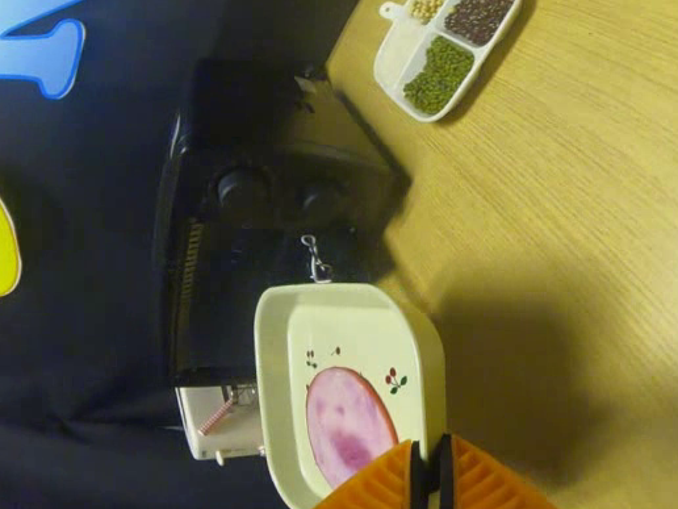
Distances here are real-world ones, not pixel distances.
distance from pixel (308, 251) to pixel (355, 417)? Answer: In the real scene, pixel (308, 251) and pixel (355, 417) are separated by 0.202 metres, point to point.
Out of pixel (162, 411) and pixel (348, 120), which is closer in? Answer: From the camera's viewpoint, the closer of pixel (162, 411) and pixel (348, 120) is pixel (348, 120).
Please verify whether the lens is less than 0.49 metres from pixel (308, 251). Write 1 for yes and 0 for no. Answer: 1
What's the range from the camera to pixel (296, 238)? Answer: The distance from the camera to pixel (296, 238) is 0.358 metres.
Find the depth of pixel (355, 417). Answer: From the viewpoint of this photo, pixel (355, 417) is 0.189 metres away.
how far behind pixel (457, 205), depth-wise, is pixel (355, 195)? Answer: The depth of pixel (355, 195) exceeds that of pixel (457, 205) by 0.048 metres.
